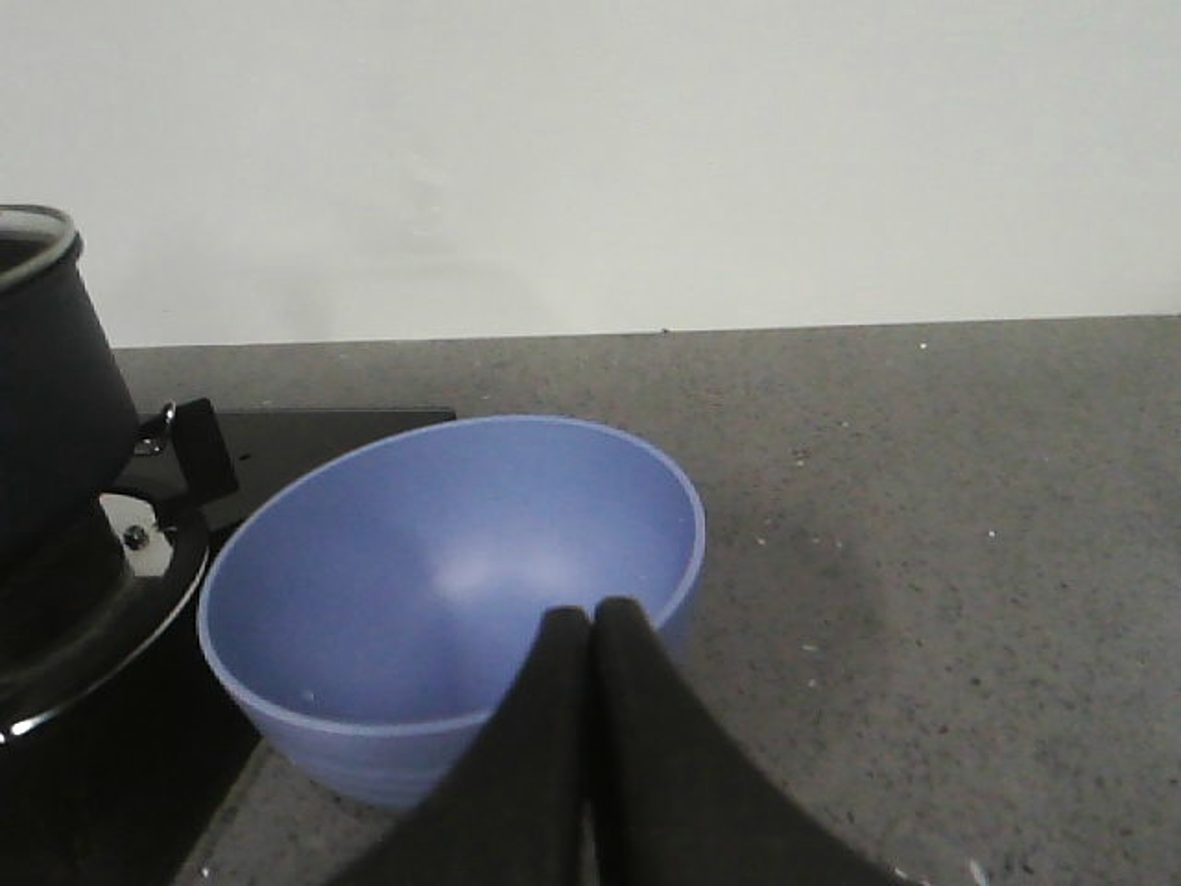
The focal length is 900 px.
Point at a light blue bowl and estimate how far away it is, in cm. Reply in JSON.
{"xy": [371, 610], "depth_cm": 31.9}
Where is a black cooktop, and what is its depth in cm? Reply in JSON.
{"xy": [113, 789], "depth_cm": 29.3}
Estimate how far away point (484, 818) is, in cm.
6.9
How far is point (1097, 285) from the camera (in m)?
0.514
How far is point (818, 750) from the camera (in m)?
0.279
